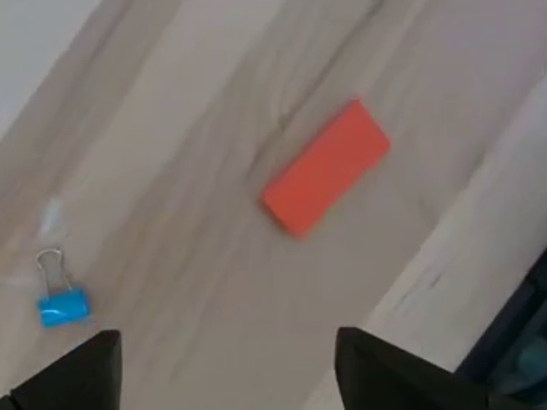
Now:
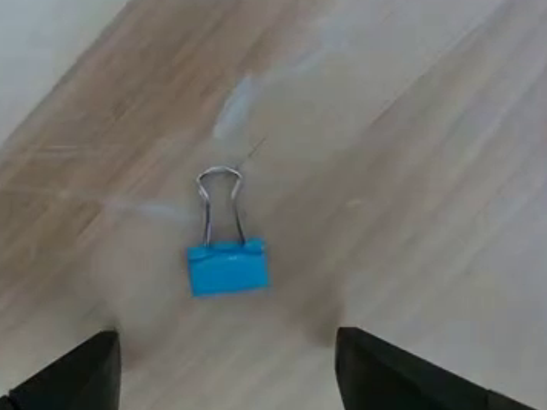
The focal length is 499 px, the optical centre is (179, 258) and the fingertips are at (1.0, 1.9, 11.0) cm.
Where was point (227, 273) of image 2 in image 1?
[64, 310]
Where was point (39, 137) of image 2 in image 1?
out of view
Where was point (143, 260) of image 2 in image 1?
[12, 311]
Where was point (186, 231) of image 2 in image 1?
[35, 290]
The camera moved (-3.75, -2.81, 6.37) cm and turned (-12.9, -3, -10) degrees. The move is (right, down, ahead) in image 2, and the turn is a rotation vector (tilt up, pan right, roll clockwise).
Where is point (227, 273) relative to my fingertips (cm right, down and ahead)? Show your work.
Same point in image 1: (64, 310)
Lens distortion: small
Without the rotation = (64, 310) rotated by (12.9, 3, 10) degrees = (93, 179)
Disparity in x = 93 - 227 = -134 px
Pixels from centre = 93 - 179 = -86 px
Depth = (focal length * move right - pixels from centre * move ahead) / disparity = (499 * (-3.75) - (-86) * 6.37) / (-134) = (-1871.25 - (-547.82)) / (-134) = -1323.43 / (-134) = 9.9 cm
Right of the camera = (x - centre x) * depth / focal length = (227 - 179) * 9.9 / 499 = 1.0 cm
Down from the camera = (y - centre y) * depth / focal length = (273 - 258) * 9.9 / 499 = 0.3 cm
Offset = (right, down, depth) - fingertips = (1.0, 0.3, 9.9) - (1.0, 1.9, 11.0) = (0.0, -1.6, -1.1) cm
Between the fingers? no
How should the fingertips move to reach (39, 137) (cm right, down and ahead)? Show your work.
Same point in image 1: out of view, so can't triangulate
Depth ~ 9.0 cm
Right of the camera = (x - centre x) * depth / focal length = (39 - 179) * 9.0 / 499 = -2.5 cm
Down from the camera = (y - centre y) * depth / focal length = (137 - 258) * 9.0 / 499 = -2.2 cm
Offset = (right, down, depth) - fingertips = (-2.5, -2.2, 9.0) - (1.0, 1.9, 11.0) = (-3.5, -4.1, -2.0) cm
Between the fingers? no
